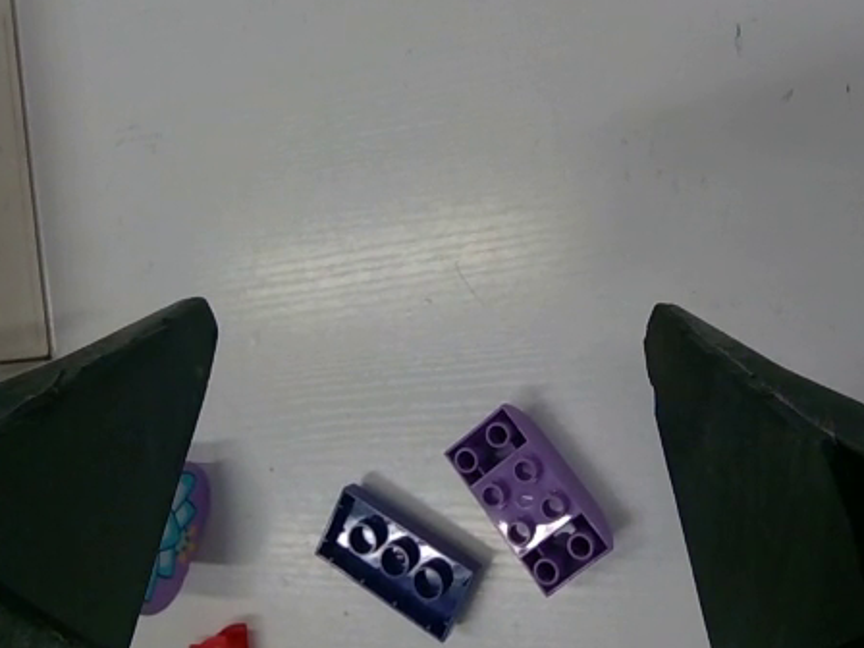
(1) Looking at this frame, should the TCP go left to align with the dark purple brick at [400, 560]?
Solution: Yes
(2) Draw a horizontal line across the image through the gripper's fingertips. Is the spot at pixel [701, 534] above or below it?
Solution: Below
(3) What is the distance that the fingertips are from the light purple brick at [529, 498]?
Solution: 16.1cm
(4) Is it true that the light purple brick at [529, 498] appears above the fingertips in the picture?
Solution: No
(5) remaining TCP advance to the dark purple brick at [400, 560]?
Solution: 1.2cm
